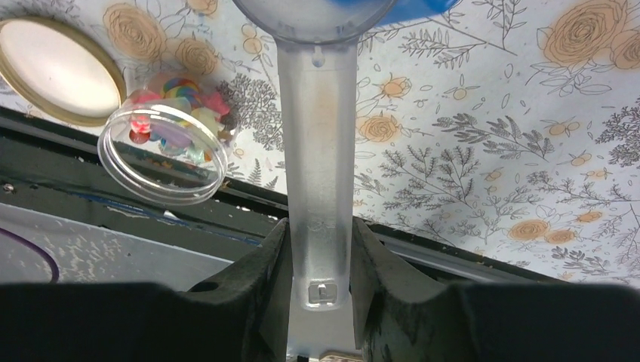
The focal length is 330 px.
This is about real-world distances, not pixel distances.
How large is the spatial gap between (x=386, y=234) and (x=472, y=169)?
14.8cm

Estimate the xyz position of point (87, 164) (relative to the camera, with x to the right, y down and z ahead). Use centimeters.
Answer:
(-23.3, -2.1, 31.8)

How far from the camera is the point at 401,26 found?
0.206 meters

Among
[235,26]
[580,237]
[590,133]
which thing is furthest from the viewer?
[580,237]

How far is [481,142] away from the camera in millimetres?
269

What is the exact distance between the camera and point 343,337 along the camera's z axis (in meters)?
0.648

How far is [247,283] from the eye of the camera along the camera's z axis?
0.242 ft

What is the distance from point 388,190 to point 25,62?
31.0 cm

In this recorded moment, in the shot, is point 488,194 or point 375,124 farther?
point 488,194

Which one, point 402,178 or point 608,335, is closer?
point 608,335

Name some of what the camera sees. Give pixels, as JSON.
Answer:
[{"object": "clear plastic scoop", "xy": [318, 173]}]

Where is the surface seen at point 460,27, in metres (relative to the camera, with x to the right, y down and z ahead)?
(0.086, -0.099, 0.203)

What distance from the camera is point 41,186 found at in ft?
1.127

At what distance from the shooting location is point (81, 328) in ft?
0.102

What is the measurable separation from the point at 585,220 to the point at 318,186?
0.356 metres

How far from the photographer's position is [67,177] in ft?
1.099

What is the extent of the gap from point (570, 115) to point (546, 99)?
0.091ft

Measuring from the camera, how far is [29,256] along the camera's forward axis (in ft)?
1.560
